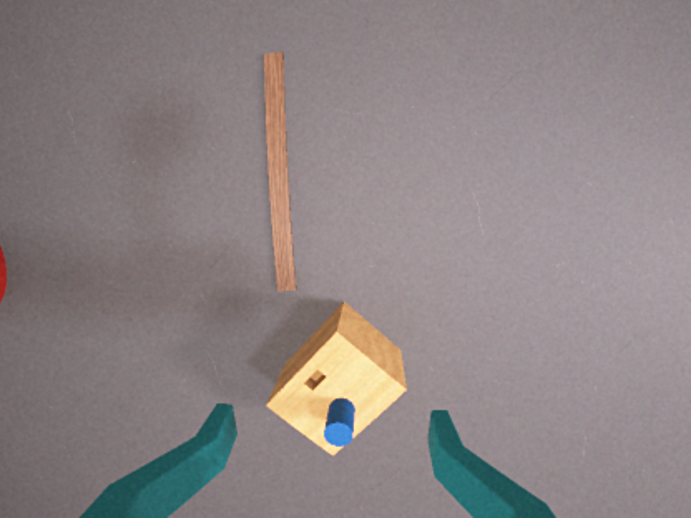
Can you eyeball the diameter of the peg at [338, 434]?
1.7 cm.
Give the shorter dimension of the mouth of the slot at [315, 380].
0.8 cm.
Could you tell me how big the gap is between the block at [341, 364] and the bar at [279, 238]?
3.2 cm.
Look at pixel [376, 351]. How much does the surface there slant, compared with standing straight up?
0 deg.
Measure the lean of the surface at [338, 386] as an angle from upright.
90 deg.
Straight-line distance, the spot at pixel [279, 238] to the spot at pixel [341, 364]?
10.5 cm.
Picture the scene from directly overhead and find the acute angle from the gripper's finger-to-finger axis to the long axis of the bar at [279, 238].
86 deg.
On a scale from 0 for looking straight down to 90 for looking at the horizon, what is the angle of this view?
11 deg.
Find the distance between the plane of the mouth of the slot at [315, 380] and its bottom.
1.3 cm.
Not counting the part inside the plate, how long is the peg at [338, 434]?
3.0 cm.
